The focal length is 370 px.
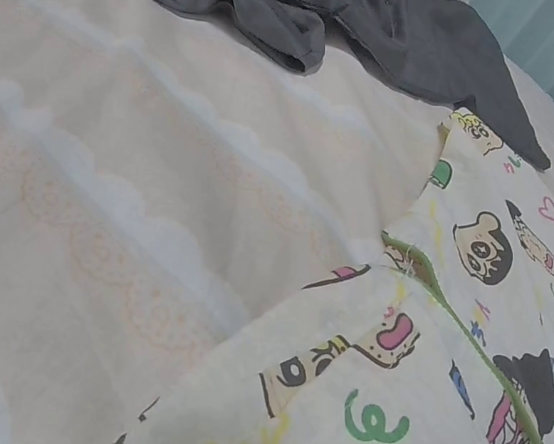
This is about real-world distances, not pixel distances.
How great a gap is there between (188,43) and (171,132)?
9.8cm

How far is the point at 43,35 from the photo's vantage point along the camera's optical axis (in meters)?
0.184

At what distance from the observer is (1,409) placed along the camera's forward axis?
0.068 m

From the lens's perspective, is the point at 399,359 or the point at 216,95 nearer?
the point at 399,359

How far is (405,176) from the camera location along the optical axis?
0.211 m

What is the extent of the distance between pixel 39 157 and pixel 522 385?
0.226 meters

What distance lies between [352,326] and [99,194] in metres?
0.098

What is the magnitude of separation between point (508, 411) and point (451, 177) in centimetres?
14.1

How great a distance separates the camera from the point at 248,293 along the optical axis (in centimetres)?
12.3

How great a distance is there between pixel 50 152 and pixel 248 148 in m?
0.087

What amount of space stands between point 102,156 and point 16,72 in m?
0.077

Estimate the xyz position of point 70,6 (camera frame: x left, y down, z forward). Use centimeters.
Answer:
(12.5, -15.2, 21.6)

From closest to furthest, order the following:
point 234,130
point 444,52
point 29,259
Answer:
1. point 29,259
2. point 234,130
3. point 444,52

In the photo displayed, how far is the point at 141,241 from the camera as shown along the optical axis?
0.392ft

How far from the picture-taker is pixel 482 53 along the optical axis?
15.19 inches

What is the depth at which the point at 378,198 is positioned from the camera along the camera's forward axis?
0.187 metres

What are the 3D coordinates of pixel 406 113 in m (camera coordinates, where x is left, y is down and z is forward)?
(-0.095, -0.081, 0.276)

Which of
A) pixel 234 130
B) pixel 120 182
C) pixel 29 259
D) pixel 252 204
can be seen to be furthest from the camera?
pixel 234 130

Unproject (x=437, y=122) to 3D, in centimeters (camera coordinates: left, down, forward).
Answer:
(-12.4, -8.0, 29.1)

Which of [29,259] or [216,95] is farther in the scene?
[216,95]

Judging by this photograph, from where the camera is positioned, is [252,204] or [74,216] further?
[252,204]

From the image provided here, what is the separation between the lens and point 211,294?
0.384 feet

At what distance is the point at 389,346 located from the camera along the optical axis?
111 mm
